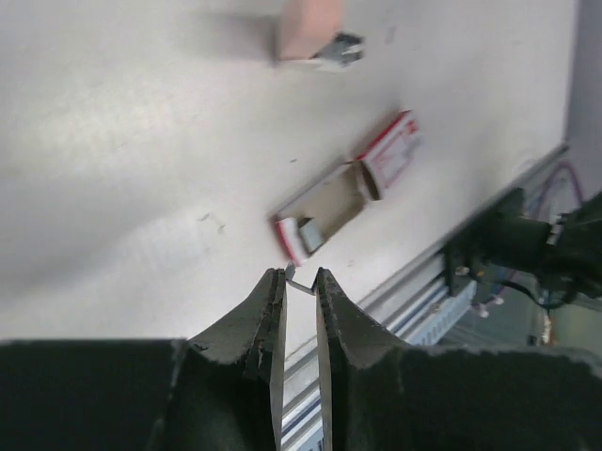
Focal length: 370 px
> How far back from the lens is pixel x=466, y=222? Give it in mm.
About 414 millimetres.
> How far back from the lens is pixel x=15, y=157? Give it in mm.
About 144 millimetres.
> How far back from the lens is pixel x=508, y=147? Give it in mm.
About 448 millimetres.
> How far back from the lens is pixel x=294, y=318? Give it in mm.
About 264 millimetres.
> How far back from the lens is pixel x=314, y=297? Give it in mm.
About 274 millimetres.
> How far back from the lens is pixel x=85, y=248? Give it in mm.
About 167 millimetres.
